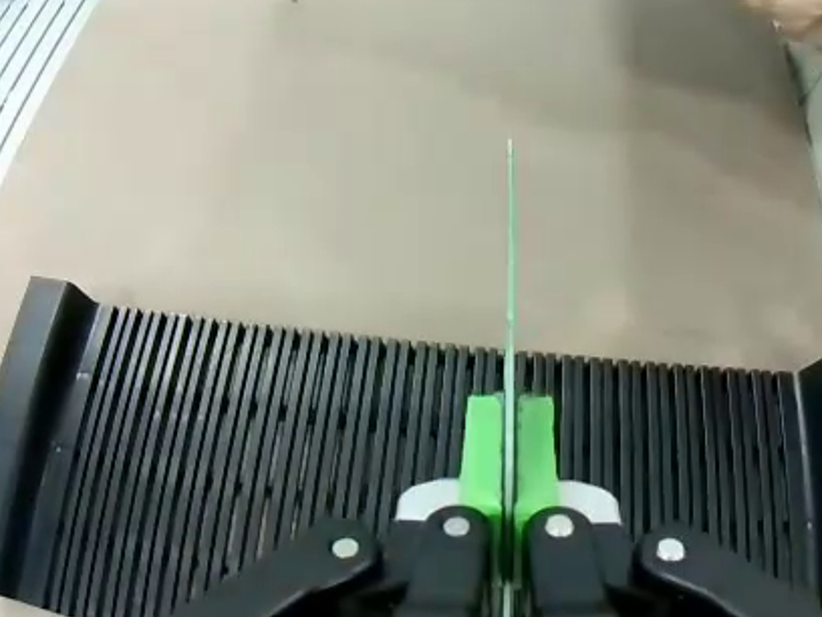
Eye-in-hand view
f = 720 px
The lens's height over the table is 38.1 cm.
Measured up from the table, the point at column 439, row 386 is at 1.9 cm.
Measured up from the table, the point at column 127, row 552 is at 2.3 cm.
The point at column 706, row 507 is 2.0 cm above the table.
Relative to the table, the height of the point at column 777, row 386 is 2.0 cm.
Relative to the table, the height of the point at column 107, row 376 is 2.2 cm.
